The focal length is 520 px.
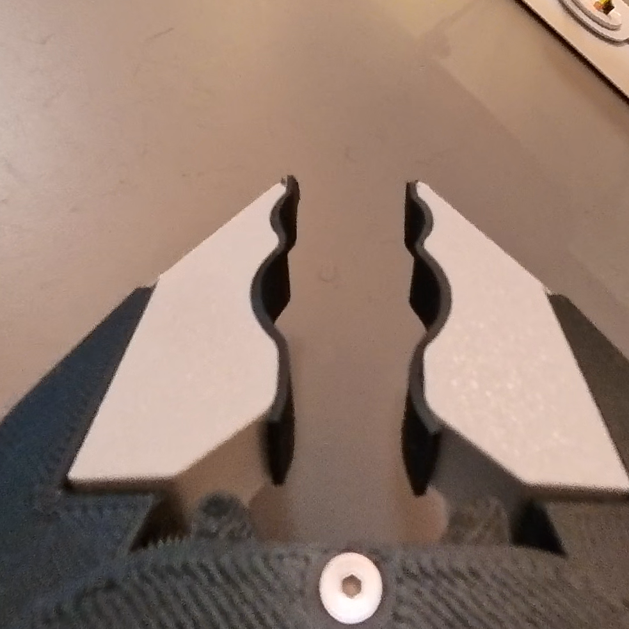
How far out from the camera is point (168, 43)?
203 millimetres

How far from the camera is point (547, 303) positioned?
8.9cm

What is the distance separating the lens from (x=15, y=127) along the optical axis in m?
0.166

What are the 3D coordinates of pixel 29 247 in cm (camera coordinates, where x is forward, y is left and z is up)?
(15.5, 8.2, 2.2)

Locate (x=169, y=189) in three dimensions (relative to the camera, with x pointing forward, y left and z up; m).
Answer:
(0.180, 0.050, 0.046)

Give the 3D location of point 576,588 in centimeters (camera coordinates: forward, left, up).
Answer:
(5.3, -2.6, -2.6)

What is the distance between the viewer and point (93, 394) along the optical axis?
0.079 m

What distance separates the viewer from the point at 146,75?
194mm

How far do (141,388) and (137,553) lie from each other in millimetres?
23

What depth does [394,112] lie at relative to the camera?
244mm

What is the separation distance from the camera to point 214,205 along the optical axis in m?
0.185

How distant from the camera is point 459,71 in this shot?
11.07 inches

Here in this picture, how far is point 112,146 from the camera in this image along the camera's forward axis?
0.580 feet

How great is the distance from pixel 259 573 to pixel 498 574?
0.077 ft
